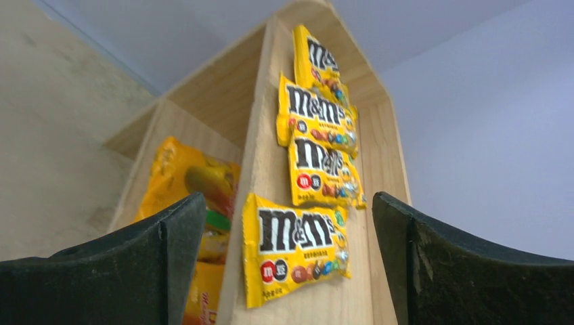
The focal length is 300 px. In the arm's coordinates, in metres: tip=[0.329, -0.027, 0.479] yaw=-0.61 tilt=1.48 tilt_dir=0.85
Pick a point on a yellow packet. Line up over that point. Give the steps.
Yellow packet: at (296, 250)
Spot straight below the gripper: (26, 286)
Offset right in the picture ≈ 0.044 m
Offset up in the picture ≈ -0.013 m, after correcting for the viewing angle (in raw pixels, the point is above the landing spot)
Picture right, in the arm's axes = (cos(yaw), sin(yaw)) = (cos(-0.61), sin(-0.61)) = (0.820, -0.573)
Picture up, in the arm's axes = (-sin(yaw), cos(yaw)) = (0.573, 0.820)
Move = offset right × picture right + offset up × picture up = 0.044 × (0.820, -0.573) + (-0.013) × (0.573, 0.820) = (0.029, -0.036) m
Goal = tip + move = (0.329, -0.027) + (0.029, -0.036) = (0.358, -0.063) m
Distance to move = √(0.029² + (-0.036)²) = 0.046 m
Lined up to begin with (within 0.02 m)? 0.046 ≥ 0.02, so no
